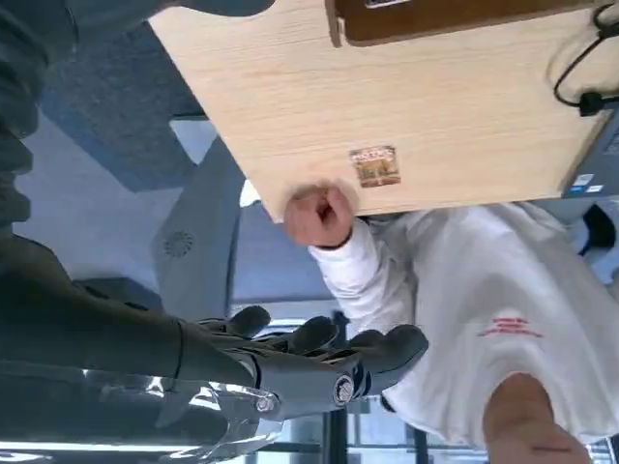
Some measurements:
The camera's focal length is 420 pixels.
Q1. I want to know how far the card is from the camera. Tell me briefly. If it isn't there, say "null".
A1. Looking through the camera, the card is about 21.0 inches away.

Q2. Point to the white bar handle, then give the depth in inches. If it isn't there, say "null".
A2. null

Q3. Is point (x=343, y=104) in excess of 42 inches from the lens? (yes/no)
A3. No.

